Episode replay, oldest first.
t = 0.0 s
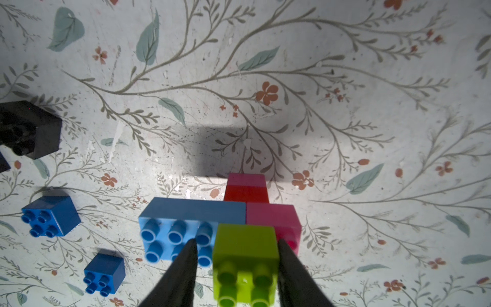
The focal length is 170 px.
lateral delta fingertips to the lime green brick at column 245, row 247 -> Right 0.3 centimeters.
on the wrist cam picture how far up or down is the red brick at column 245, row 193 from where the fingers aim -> Up 0.4 centimeters.
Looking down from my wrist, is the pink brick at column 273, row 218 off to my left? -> No.
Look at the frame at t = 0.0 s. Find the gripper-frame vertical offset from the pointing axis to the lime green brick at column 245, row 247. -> Up 1.2 centimeters.
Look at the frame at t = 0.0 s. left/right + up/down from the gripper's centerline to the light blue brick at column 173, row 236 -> Left 3.9 centimeters and up 0.0 centimeters.
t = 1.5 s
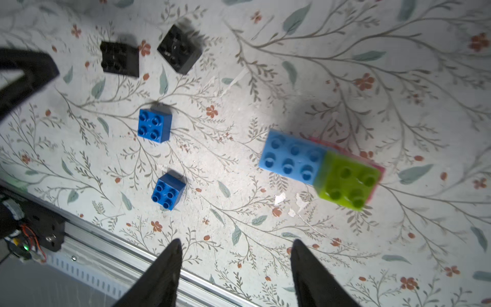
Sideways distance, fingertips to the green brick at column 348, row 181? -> Right 7.7 centimeters.
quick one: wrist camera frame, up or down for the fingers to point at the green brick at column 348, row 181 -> Up.
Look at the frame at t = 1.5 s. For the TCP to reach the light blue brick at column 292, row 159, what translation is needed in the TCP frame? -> Right 4.4 centimeters, up 1.8 centimeters and forward 6.3 centimeters.
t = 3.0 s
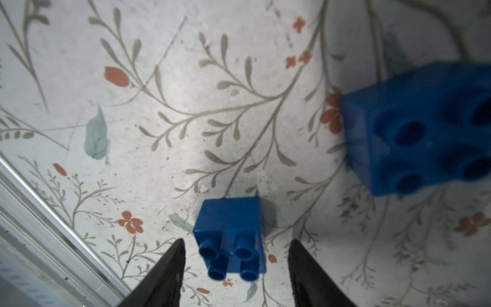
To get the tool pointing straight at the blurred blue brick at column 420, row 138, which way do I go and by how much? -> Right 5.0 centimeters and up 6.9 centimeters.
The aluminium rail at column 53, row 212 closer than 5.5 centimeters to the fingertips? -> No.
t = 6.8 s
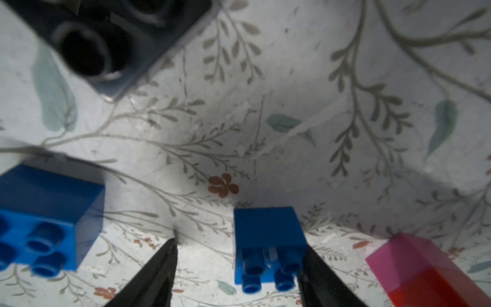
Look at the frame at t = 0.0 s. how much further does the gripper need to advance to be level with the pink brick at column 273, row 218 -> 1.4 centimeters.
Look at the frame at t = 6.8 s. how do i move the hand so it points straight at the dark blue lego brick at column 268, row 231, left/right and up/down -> Right 1.3 centimeters and up 2.2 centimeters.
